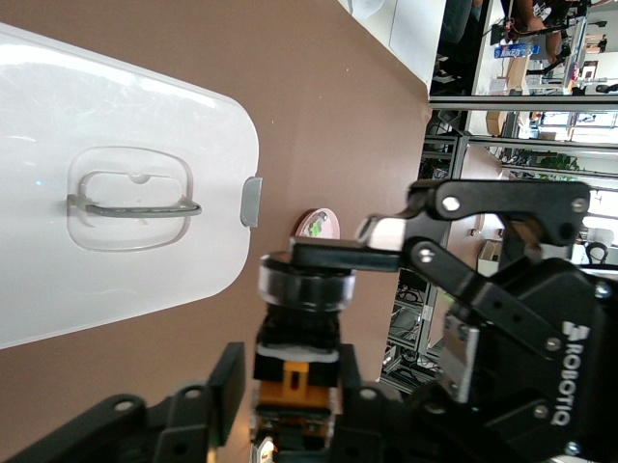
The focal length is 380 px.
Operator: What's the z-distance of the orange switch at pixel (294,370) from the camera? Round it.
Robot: 0.13 metres, roughly.
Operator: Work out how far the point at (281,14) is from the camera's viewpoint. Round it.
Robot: 0.66 metres, roughly.
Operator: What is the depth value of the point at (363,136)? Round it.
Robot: About 1.00 metres.
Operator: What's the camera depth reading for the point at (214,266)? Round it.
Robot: I'd estimate 0.45 metres.
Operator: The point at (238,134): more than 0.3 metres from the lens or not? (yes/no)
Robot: yes
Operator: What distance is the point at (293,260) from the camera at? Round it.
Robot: The camera is 0.13 metres from the point at (293,260).
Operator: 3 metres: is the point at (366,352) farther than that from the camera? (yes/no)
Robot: no
